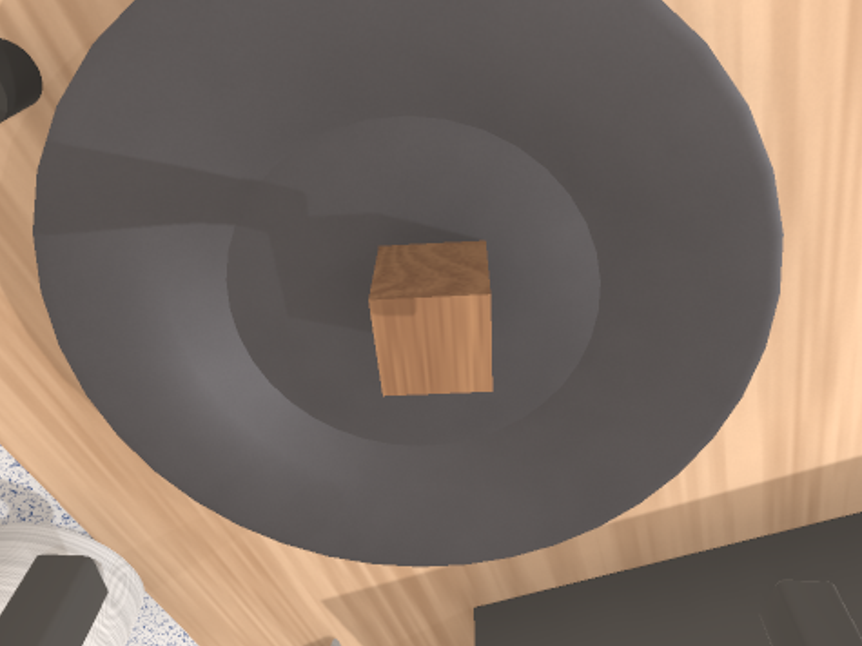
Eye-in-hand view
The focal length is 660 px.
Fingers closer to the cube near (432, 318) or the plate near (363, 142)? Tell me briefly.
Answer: It's the cube that's closer.
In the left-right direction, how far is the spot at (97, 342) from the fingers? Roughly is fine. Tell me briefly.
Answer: 9 cm left, roughly.
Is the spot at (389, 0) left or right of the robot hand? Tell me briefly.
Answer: That's left.
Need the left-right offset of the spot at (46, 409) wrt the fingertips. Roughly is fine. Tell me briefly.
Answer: 12 cm left to line up with the spot at (46, 409).
